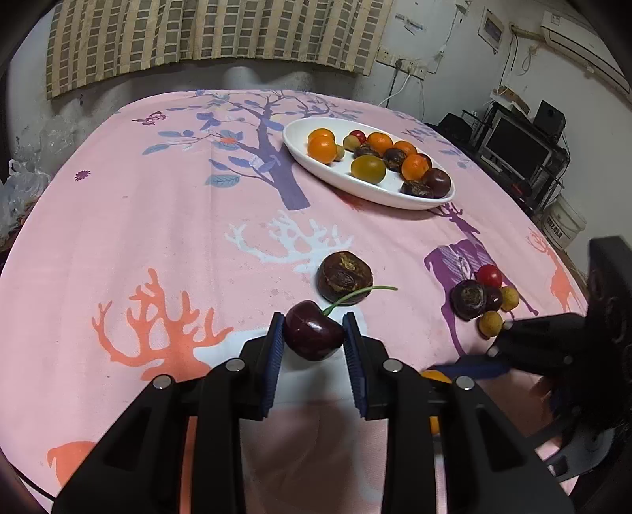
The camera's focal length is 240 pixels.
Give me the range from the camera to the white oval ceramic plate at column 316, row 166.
23.7 centimeters
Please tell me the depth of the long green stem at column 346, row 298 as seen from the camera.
16.0 centimeters
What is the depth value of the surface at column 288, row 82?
85.0 centimeters
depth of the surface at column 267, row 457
9.5 centimeters
